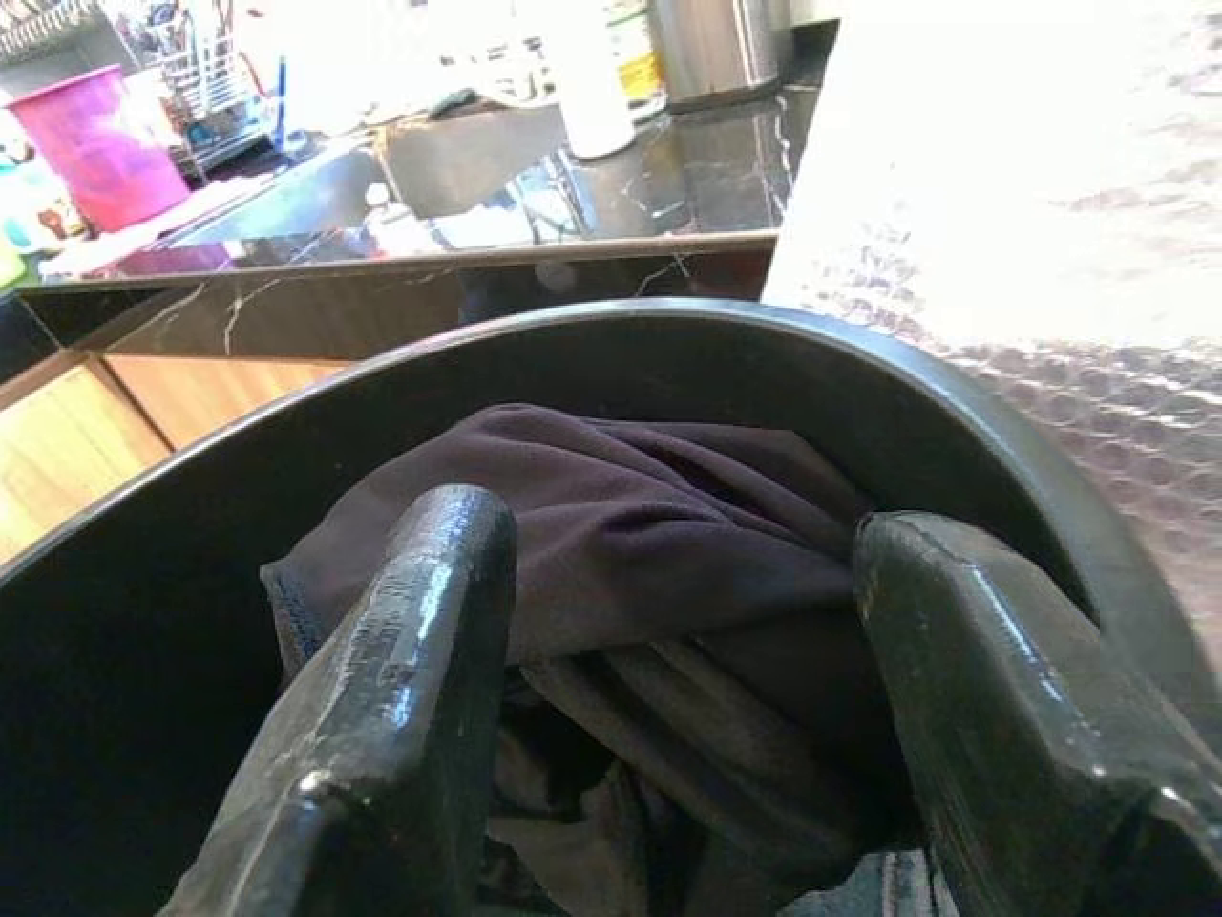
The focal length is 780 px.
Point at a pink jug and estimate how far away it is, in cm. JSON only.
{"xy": [96, 146], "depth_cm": 111.0}
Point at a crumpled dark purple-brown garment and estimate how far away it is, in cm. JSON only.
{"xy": [631, 554], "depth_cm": 15.4}
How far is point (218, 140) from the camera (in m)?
1.276
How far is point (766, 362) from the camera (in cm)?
20.7
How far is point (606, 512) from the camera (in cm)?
16.0
